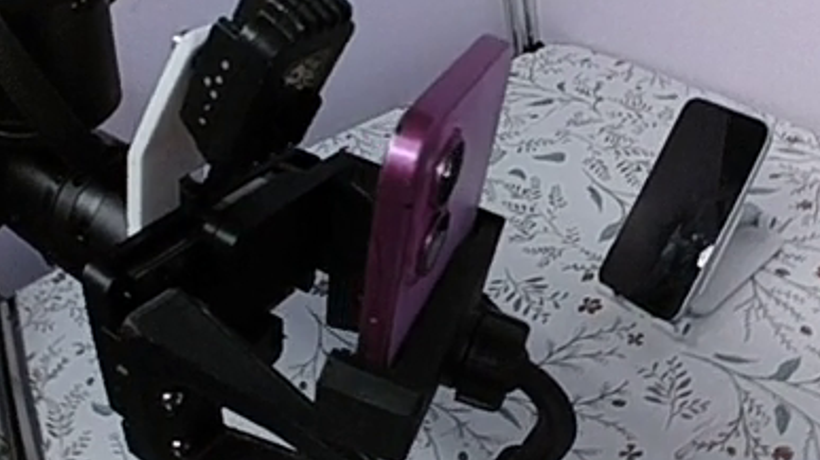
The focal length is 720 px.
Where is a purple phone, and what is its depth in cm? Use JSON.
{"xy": [431, 177], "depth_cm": 14.3}
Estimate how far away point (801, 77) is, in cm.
63.1
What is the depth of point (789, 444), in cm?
37.1
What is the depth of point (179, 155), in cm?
20.4
